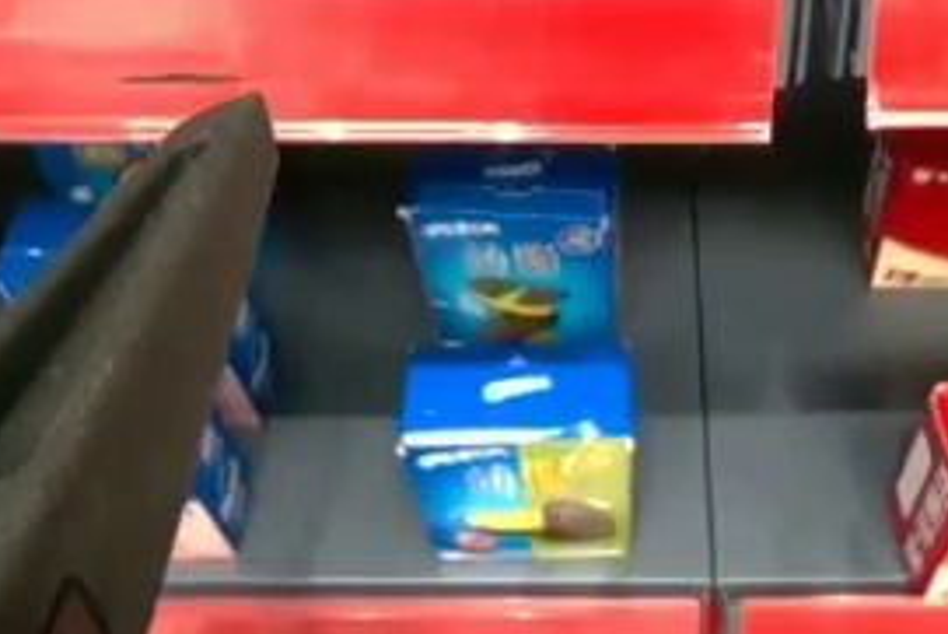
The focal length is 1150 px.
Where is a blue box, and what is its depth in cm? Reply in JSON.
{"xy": [515, 208], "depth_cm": 54.2}
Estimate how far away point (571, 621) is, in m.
0.562
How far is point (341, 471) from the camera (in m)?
0.591
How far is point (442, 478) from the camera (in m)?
0.488
